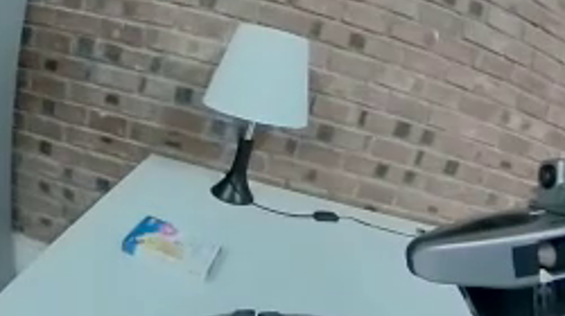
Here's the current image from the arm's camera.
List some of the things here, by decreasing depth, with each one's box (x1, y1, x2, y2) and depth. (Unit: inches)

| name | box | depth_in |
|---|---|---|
| white table lamp | [203, 23, 310, 205] | 24.1 |
| colorful booklet | [122, 217, 221, 280] | 19.4 |

